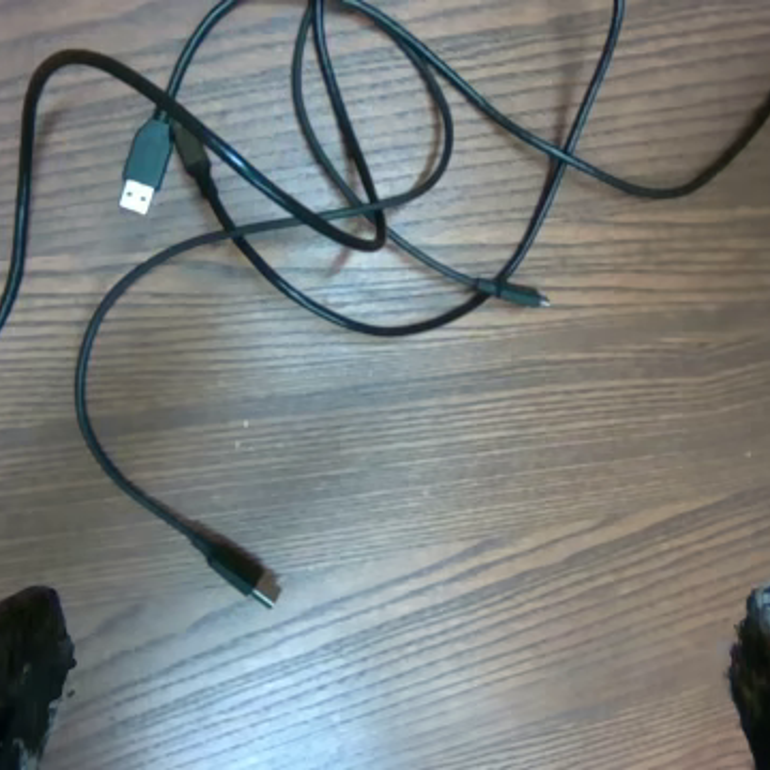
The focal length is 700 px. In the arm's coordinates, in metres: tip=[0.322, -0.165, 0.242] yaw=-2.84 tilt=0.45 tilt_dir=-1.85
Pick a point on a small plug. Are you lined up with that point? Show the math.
Small plug: pixel (148, 157)
Where the gripper would land: (274, 412)
Error right in the image ~ -0.055 m
Error up in the image ~ 0.115 m
Image right, in the arm's axes = (cos(yaw), sin(yaw)) = (cos(-2.84), sin(-2.84)) = (-0.955, -0.297)
Image up, in the arm's axes = (-sin(yaw), cos(yaw)) = (0.297, -0.955)
Move = error right * image right + error up * image up = -0.055 * (-0.955, -0.297) + 0.115 * (0.297, -0.955) = (0.087, -0.093) m
New position = tip + move = (0.322, -0.165) + (0.087, -0.093) = (0.409, -0.258) m
Distance to move = sqrt(0.087**2 + (-0.093)**2) = 0.127 m
Lined up (within 0.02 m)? 0.127 >= 0.02, so no
